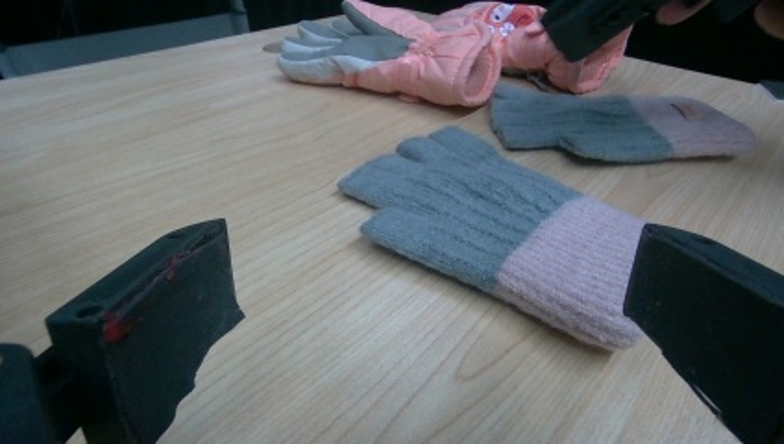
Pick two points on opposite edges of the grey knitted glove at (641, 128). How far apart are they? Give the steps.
Physical size ≈ 17.0 cm
Endpoints: (490, 117), (755, 137)
Size in the image = √((755 - 490)² + (137 - 117)²) = 266 px
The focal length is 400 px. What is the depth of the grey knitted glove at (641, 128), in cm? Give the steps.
Distance = focal length × physical size / size in the image = 400 × 17.0 / 266 = 25.6 cm
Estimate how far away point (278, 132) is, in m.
0.29
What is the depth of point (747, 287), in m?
0.06
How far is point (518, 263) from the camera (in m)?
0.16
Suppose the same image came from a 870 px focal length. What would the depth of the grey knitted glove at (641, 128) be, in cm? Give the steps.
Distance = focal length × physical size / size in the image = 870 × 17.0 / 266 = 55.6 cm
